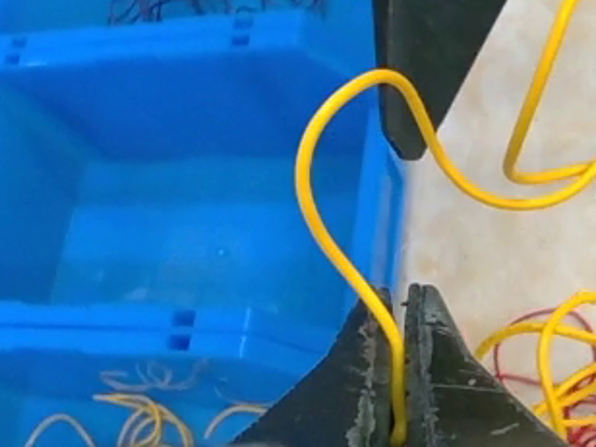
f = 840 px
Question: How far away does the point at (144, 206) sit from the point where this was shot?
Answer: about 21.2 inches

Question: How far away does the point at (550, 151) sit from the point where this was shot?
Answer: about 18.0 inches

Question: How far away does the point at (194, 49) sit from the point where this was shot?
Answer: about 16.8 inches

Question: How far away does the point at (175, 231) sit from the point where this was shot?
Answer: about 20.6 inches

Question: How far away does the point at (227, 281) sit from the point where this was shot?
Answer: about 19.5 inches

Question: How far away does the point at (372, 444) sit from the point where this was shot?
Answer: about 3.2 inches

